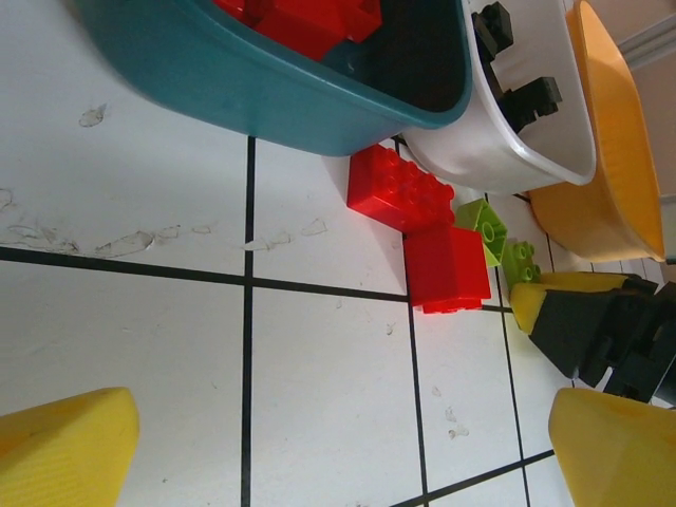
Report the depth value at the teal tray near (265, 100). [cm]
14.6
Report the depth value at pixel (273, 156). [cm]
19.2
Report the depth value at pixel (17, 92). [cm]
13.1
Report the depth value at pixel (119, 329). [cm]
13.5
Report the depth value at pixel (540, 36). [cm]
33.5
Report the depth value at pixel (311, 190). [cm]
20.2
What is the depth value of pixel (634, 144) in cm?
44.2
